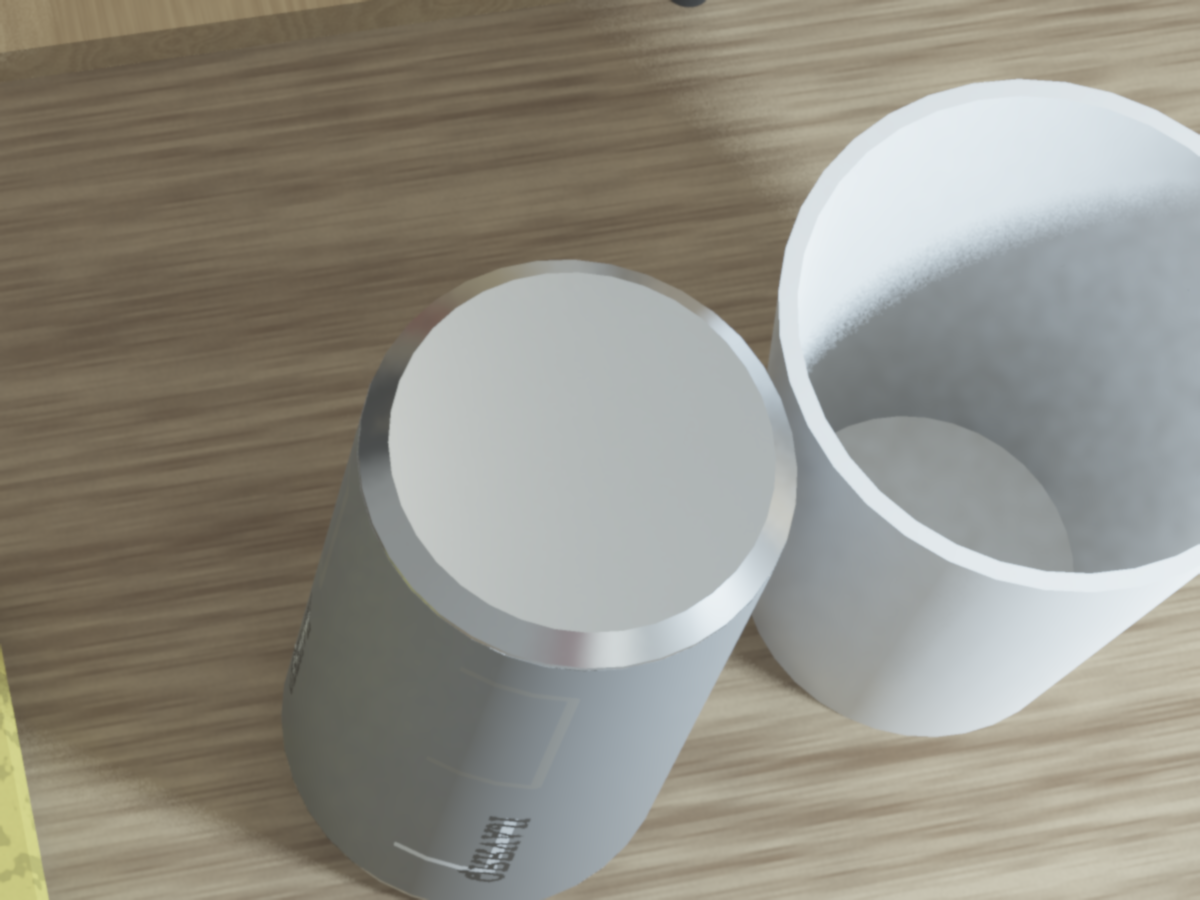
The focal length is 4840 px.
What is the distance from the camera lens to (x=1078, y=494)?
84.8 centimetres

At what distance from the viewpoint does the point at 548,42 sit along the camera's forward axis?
88.2 centimetres

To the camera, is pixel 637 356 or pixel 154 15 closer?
pixel 637 356

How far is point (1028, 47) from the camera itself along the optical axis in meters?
0.898

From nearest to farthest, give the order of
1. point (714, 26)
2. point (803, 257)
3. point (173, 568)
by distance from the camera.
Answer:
point (803, 257), point (173, 568), point (714, 26)

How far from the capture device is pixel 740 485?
71.8 cm

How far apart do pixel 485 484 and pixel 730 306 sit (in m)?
0.163

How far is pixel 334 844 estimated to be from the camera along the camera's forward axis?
2.657 ft

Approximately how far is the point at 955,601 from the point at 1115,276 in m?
0.079

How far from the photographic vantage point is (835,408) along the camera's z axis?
84.7 centimetres

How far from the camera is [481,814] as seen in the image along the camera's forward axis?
2.515 ft

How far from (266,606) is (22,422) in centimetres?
5.3

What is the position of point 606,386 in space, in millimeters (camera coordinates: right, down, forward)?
(1, -9, 721)

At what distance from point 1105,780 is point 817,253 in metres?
0.123

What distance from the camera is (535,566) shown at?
707 millimetres

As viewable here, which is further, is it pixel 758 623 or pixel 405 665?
pixel 758 623

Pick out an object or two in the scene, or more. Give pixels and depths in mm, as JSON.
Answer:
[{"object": "can", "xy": [532, 578], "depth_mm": 706}]

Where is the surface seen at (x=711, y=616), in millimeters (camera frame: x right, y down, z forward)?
(16, 24, 711)
